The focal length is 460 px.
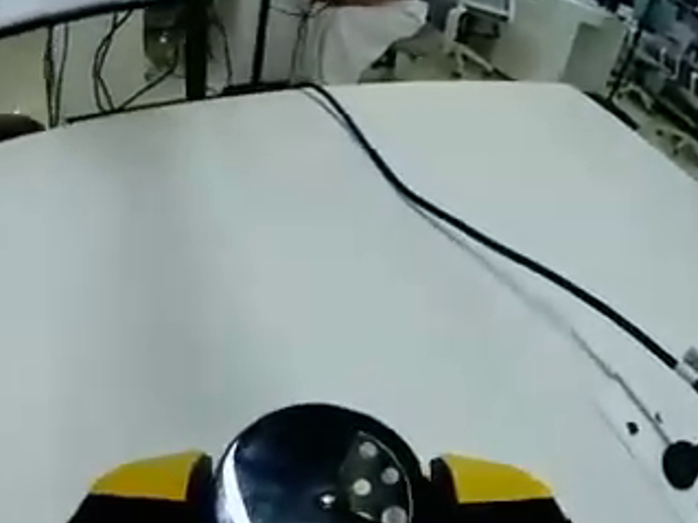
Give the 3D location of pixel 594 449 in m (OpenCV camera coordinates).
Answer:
(0.163, 0.123, 0.254)

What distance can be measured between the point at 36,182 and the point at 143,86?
1.716 meters

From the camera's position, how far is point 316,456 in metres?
0.106

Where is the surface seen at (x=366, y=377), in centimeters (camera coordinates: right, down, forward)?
(1.1, 6.8, 26.6)

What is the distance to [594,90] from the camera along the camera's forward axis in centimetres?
323.1

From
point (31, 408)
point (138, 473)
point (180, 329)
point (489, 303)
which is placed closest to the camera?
point (138, 473)

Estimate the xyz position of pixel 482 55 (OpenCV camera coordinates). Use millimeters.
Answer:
(946, -1422, 2886)

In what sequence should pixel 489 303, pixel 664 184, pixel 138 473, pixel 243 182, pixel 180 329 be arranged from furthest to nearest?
pixel 664 184 > pixel 243 182 > pixel 489 303 > pixel 180 329 > pixel 138 473

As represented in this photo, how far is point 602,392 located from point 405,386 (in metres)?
0.154

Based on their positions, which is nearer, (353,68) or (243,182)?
(243,182)

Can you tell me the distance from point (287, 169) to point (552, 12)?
119.73 inches

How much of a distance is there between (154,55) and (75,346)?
6.666ft

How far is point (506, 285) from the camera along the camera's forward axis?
348 millimetres

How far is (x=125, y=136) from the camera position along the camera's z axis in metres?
0.391

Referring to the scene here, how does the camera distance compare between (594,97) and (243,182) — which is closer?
(243,182)

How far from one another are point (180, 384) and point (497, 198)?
0.337 metres

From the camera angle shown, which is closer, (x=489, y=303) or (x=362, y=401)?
(x=362, y=401)

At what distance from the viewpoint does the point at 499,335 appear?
1.014 feet

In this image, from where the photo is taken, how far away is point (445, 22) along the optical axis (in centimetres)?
199.4

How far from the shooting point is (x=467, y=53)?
9.152ft

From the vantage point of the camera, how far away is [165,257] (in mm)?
299

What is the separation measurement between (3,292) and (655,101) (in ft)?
15.227

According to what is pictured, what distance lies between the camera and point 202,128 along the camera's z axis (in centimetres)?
42.3
